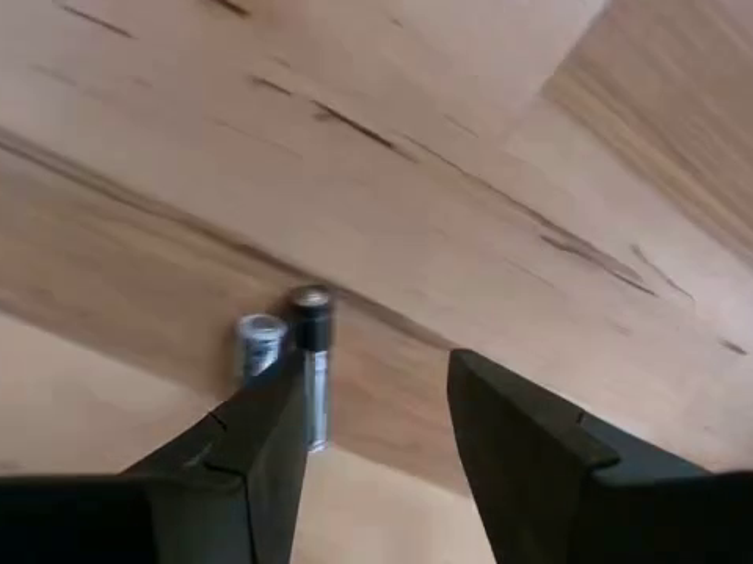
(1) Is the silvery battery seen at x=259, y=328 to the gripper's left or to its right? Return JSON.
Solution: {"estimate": "left"}
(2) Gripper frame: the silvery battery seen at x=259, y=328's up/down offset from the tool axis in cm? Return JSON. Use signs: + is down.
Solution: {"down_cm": -0.4}
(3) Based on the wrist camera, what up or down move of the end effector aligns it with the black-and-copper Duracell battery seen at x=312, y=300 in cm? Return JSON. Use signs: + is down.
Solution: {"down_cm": -1.0}
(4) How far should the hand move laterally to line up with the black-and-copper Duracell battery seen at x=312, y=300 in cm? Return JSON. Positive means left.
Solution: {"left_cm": 1.6}
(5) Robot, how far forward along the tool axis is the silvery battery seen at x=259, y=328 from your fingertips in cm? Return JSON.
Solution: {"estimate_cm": 1.3}
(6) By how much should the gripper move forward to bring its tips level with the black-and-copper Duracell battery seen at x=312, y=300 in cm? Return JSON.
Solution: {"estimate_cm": 1.5}
